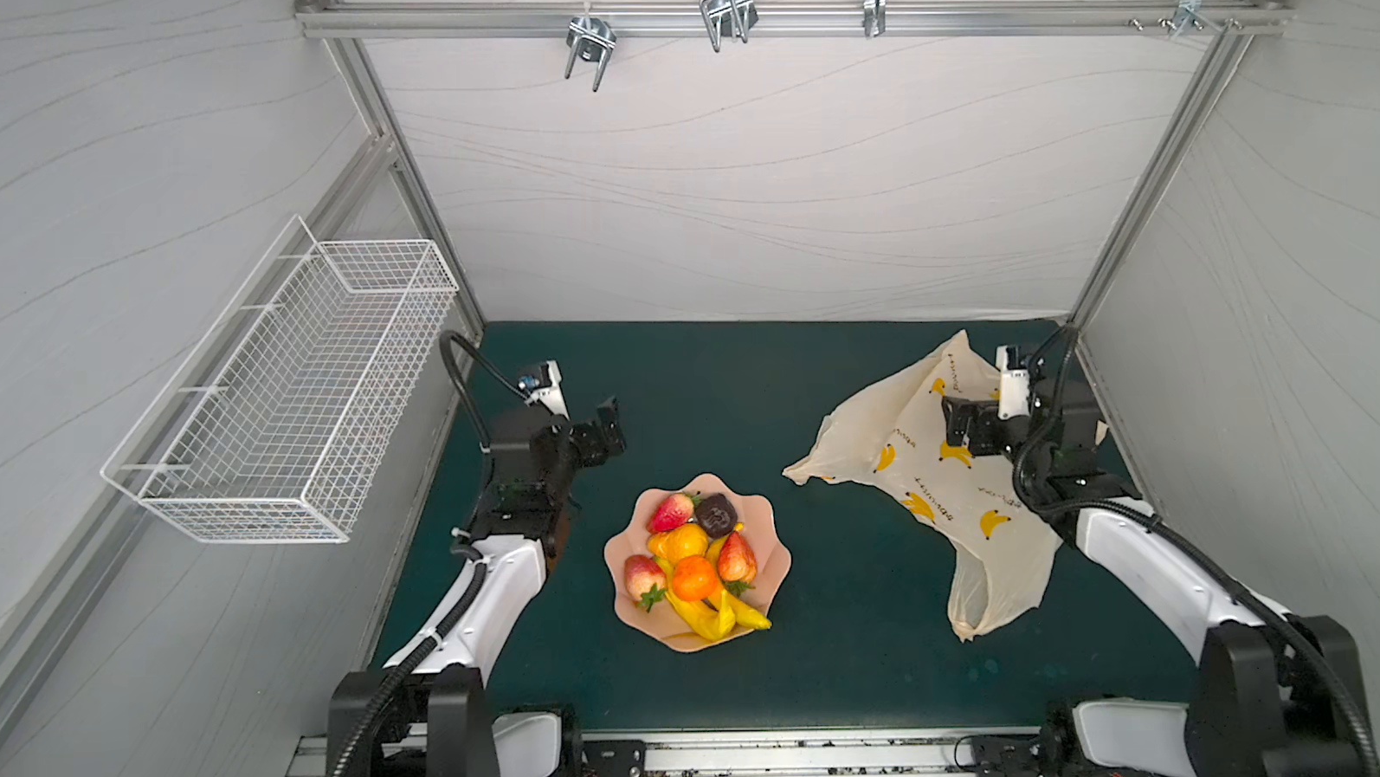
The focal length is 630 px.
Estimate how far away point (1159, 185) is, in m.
1.025
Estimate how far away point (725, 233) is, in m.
1.122
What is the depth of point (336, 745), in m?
0.409
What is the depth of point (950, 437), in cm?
82.4
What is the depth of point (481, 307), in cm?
125.0
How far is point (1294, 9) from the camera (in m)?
0.796
